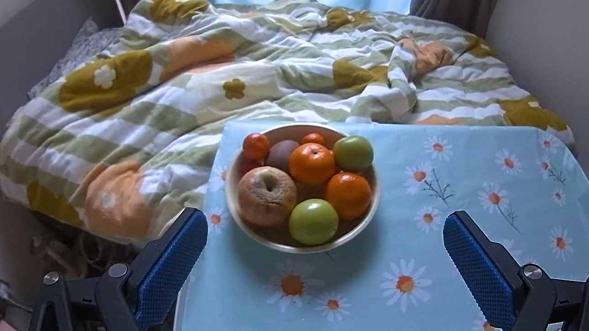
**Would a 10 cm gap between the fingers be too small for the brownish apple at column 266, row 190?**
no

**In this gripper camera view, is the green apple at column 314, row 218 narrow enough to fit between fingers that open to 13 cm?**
yes

